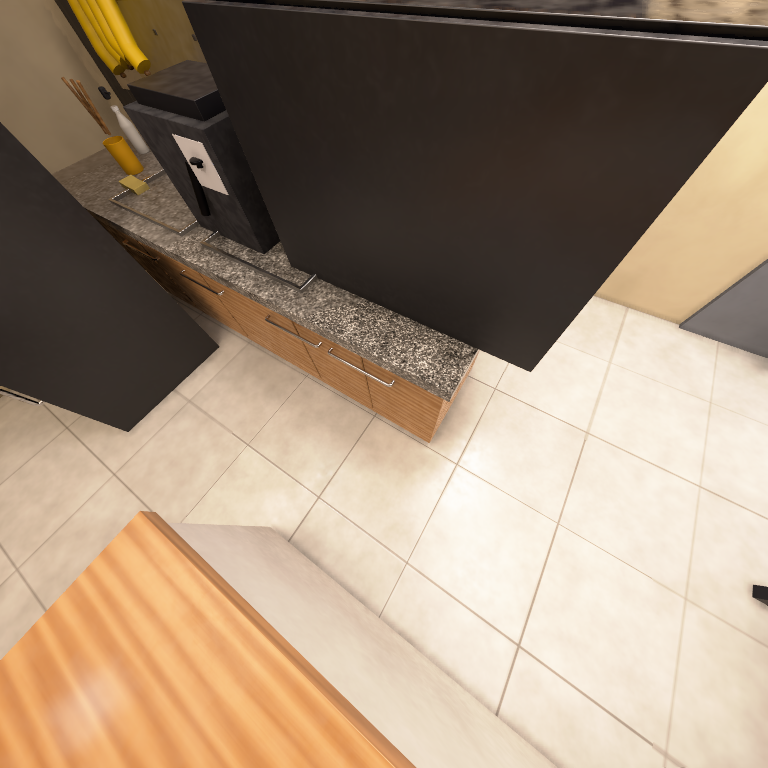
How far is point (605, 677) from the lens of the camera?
1221mm

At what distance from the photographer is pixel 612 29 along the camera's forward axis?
1.165ft

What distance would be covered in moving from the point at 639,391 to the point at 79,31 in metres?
3.96

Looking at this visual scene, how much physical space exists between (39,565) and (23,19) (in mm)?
3001

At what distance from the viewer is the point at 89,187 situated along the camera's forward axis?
1620 millimetres

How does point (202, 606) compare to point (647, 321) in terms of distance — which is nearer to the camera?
point (202, 606)

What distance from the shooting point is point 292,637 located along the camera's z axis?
756 mm

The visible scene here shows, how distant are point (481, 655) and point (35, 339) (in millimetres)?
2566

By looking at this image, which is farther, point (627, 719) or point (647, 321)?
point (647, 321)

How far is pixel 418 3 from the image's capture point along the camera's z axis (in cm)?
43.5

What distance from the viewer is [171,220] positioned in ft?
4.64

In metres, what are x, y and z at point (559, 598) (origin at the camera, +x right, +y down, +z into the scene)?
(0.859, 1.050, 1.357)

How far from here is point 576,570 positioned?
140.6 centimetres

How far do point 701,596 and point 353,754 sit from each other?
1.79 meters

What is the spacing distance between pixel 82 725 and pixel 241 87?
4.893ft

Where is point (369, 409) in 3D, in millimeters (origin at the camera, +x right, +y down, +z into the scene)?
(-99, 173, 1883)

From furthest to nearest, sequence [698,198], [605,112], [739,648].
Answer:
[698,198] > [739,648] > [605,112]

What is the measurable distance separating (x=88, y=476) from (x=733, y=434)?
401.3 centimetres

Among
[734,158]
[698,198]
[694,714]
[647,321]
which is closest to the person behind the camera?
[694,714]

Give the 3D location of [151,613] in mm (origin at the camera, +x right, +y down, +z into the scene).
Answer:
(-572, 565, 682)

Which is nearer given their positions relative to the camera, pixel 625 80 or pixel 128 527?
pixel 625 80

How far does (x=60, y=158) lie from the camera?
182.5 cm

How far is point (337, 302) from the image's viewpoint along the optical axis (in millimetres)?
1084
